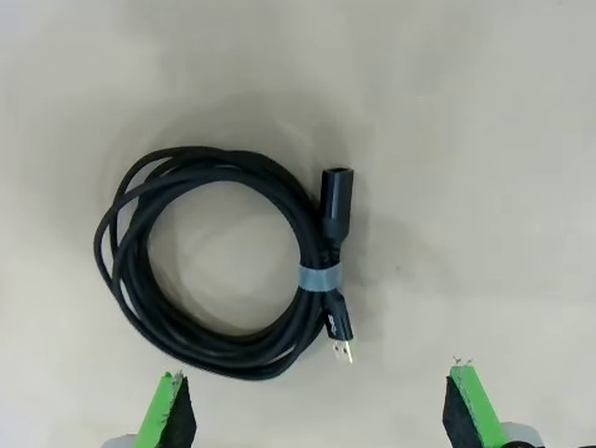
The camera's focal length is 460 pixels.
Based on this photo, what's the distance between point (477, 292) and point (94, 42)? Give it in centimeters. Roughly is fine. Roughly 24 cm.
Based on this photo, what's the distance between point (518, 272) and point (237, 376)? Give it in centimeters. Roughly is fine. Roughly 16 cm.
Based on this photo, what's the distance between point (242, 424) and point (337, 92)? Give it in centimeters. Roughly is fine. Roughly 20 cm.
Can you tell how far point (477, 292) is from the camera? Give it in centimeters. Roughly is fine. Roughly 21 cm.
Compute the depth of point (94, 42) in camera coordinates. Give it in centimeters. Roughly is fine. Roughly 23 cm.
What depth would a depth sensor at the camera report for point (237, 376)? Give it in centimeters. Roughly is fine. Roughly 24 cm.
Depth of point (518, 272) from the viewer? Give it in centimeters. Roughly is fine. Roughly 21 cm.
